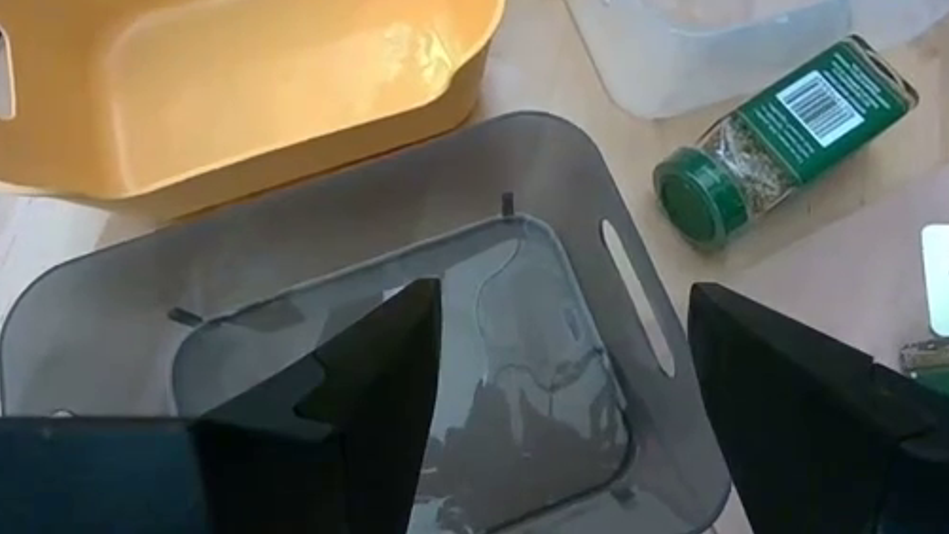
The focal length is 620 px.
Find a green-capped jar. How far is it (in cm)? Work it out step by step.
Pixel: (832, 105)
Edges: (670, 219), (887, 64)
Span in pixels = √((887 - 670)² + (219 - 64)²) = 267 px
Actual span ≈ 11.3 cm
Depth = focal length · actual span / span in pixels = 620 · 11.3 / 267 = 26.2 cm
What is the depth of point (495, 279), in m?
0.271
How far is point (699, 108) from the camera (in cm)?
29.7
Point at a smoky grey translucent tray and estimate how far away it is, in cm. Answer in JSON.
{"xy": [571, 451], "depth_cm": 24.6}
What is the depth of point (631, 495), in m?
0.241
